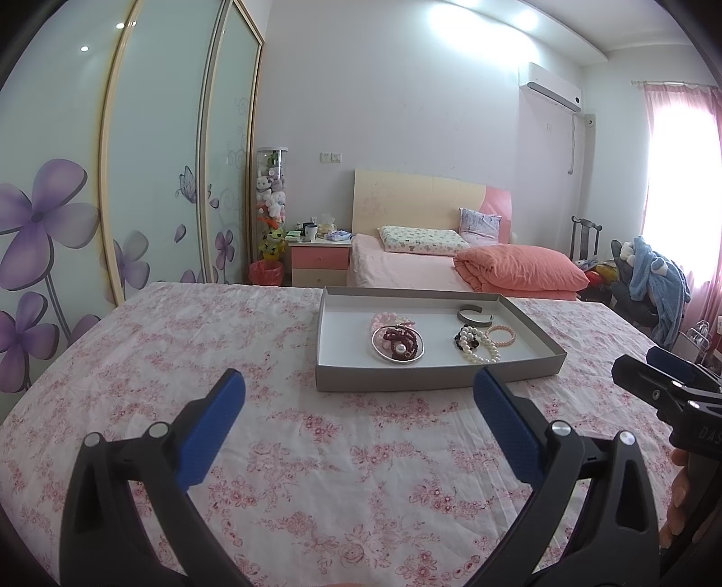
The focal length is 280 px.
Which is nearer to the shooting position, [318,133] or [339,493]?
[339,493]

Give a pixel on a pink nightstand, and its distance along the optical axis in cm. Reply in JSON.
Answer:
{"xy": [321, 258], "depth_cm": 203.3}

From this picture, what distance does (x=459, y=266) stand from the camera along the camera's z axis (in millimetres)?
1641

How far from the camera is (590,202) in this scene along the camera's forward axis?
2174mm

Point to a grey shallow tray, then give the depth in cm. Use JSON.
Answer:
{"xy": [433, 377], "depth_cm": 27.4}

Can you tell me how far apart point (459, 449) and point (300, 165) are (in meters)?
2.292

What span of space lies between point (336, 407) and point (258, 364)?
0.111m

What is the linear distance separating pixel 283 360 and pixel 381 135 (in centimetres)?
222.0

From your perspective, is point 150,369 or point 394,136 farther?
point 394,136

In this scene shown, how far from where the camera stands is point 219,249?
5.320 ft

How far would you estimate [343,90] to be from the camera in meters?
1.837

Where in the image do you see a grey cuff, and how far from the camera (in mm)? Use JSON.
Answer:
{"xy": [475, 315], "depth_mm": 456}

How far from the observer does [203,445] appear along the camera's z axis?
0.209 feet

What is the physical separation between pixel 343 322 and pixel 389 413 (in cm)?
18.1

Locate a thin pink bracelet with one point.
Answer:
(501, 335)

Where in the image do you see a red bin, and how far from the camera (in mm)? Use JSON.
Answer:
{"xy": [266, 273], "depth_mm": 1932}

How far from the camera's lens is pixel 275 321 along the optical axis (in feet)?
1.308

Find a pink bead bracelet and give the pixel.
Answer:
[382,320]

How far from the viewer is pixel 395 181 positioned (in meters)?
2.127

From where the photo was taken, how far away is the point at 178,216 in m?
1.116

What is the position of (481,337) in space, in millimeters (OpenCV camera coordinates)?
(177, 63, 376)

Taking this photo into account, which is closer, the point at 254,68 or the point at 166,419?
the point at 166,419

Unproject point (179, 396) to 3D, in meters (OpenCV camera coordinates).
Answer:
(-0.190, 0.107, 0.232)
